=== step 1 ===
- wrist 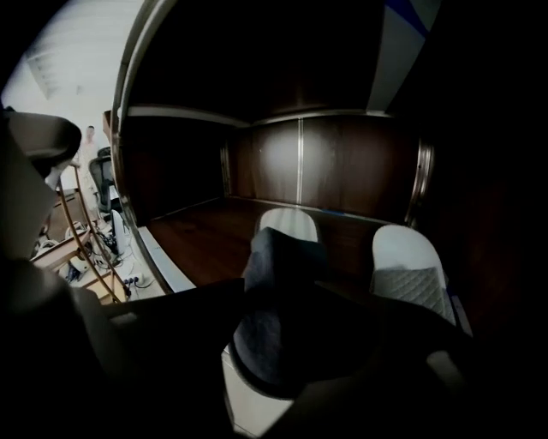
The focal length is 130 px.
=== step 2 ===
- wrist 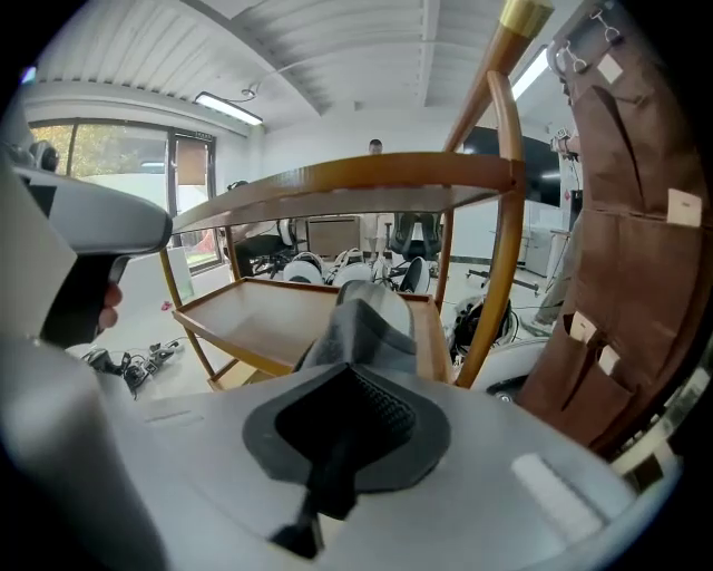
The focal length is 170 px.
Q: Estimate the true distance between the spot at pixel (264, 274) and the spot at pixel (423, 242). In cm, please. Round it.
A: approx. 192 centimeters
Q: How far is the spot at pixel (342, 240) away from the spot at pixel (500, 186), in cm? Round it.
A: approx. 258 centimeters
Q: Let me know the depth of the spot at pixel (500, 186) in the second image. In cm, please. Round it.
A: approx. 8 centimeters
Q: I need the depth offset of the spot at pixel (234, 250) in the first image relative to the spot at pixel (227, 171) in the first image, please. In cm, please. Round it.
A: approx. -34 centimeters
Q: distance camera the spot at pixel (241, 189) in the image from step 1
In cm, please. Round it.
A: approx. 56 centimeters
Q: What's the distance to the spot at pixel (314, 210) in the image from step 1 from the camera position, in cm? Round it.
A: approx. 39 centimeters
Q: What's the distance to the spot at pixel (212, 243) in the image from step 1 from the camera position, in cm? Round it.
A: approx. 24 centimeters
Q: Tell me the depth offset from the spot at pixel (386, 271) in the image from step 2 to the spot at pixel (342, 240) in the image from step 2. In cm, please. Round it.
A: approx. 152 centimeters
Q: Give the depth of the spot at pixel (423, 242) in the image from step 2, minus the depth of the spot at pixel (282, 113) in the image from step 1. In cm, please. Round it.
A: 106 centimeters
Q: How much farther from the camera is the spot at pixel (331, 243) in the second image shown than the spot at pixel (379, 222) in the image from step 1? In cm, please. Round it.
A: 232 centimeters
